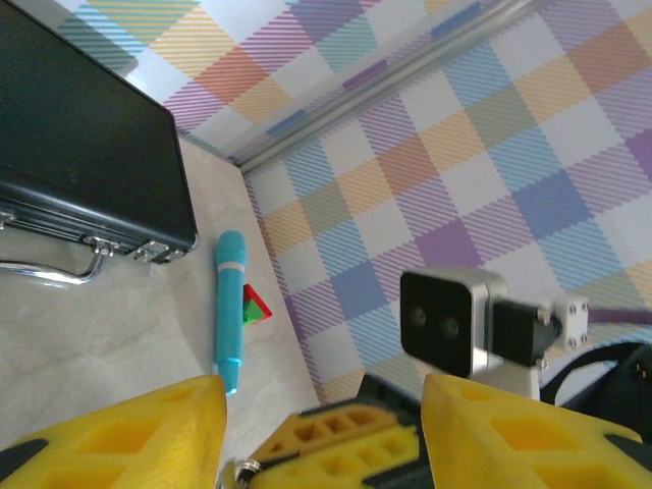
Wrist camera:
how far in front of the tool tip is the black case at (92, 165), along the approach
(Unit: m) Leave out the unit.
Answer:
0.283
How far sideways must you move the gripper to be aligned with the black case at (92, 165) in m? Leave out the unit. Positive means right.
Answer:
-0.204
